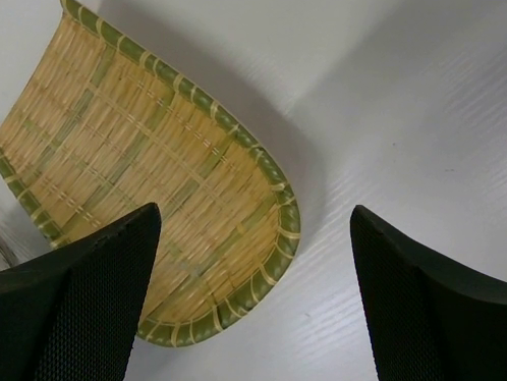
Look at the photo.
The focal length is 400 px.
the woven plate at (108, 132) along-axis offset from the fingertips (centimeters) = 10.1
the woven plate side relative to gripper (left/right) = left
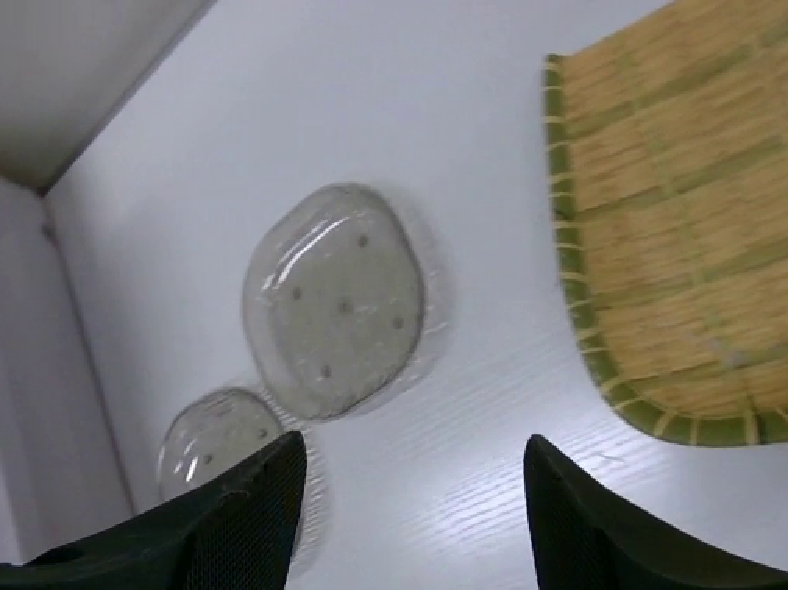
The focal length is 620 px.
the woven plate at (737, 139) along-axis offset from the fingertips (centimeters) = 17.9
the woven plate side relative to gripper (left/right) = right
